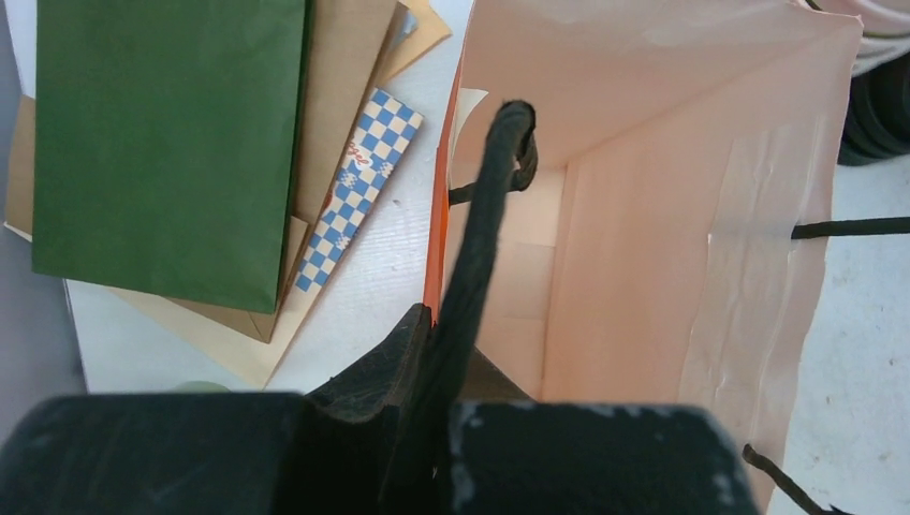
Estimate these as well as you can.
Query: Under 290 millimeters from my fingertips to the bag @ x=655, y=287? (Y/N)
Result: Y.
